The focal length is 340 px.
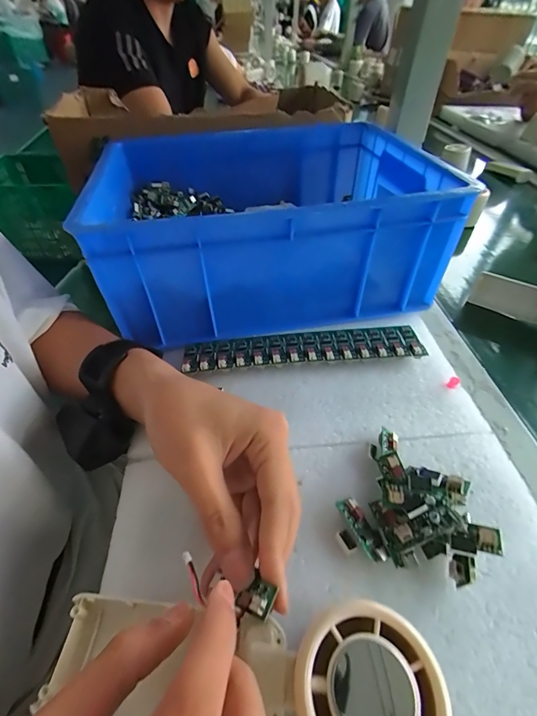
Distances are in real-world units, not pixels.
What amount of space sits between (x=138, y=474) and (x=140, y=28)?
1.074 metres

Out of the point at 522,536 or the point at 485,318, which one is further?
the point at 485,318

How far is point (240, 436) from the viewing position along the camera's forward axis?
19.2 cm

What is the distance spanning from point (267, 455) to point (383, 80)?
6.847ft

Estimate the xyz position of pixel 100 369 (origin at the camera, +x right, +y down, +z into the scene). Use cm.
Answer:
(-12.4, 0.9, 25.1)

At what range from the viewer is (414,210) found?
284mm

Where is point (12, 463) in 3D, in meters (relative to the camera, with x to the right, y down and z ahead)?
(-0.158, 0.065, 0.209)

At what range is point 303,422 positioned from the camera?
26.8 centimetres

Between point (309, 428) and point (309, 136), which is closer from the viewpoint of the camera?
point (309, 428)

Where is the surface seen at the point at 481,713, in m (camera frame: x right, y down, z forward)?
(0.099, 0.165, 0.158)

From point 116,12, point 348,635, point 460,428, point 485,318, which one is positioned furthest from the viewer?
point 116,12

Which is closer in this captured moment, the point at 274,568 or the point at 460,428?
the point at 274,568

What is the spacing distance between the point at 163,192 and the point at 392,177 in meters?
0.282

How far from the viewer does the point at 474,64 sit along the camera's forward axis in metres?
1.305

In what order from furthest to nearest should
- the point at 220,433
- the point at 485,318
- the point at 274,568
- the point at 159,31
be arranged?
the point at 159,31, the point at 485,318, the point at 220,433, the point at 274,568

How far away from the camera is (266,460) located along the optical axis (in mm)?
186

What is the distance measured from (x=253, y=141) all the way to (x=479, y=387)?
0.406 metres

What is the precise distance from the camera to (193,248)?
26.9 centimetres

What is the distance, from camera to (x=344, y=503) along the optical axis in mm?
216

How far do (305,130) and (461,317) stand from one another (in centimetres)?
32.2

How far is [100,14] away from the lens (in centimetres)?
76.9

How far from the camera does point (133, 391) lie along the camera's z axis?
0.756 ft

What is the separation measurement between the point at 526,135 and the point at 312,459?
44.61 inches
